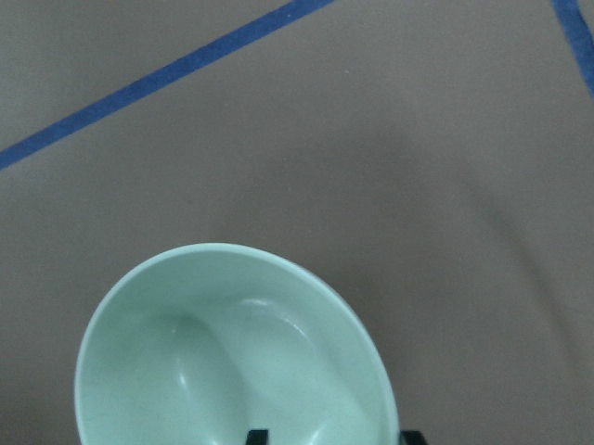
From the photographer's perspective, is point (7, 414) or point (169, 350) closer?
point (169, 350)

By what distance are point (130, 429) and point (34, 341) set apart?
9.9cm

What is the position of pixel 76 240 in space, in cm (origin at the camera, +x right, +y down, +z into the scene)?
(-12.6, 1.1, 24.4)

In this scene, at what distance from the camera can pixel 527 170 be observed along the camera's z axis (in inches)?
7.72

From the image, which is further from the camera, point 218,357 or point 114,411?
point 218,357

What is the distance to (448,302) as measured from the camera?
0.20 m

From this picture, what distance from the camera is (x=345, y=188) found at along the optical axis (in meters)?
0.21

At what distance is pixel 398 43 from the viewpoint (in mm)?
205

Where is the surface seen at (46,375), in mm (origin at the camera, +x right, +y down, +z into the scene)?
(-147, 90, 250)

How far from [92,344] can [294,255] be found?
0.10 metres

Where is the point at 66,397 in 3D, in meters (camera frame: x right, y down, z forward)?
(-0.135, 0.102, 0.248)

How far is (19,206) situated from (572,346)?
30.1 centimetres

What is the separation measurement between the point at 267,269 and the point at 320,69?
0.10m

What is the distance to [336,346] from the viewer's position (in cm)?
20.2

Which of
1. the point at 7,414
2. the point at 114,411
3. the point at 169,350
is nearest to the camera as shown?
the point at 114,411

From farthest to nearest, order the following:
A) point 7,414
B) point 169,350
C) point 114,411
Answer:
point 7,414 → point 169,350 → point 114,411

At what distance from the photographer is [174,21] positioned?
228 millimetres

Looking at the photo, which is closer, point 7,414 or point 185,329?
point 185,329

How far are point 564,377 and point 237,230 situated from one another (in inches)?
6.72

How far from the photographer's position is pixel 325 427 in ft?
0.69

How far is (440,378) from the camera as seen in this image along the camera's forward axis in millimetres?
207

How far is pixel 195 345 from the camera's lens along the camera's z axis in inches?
8.57

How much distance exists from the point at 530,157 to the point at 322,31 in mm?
115
